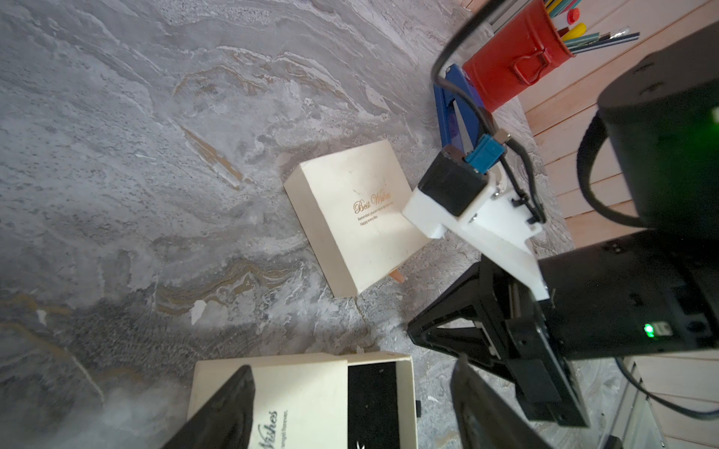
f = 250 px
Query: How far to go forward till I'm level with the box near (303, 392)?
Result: 2.0cm
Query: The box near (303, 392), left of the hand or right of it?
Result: left
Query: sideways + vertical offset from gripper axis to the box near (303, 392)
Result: left: 2.6cm; down: 4.4cm
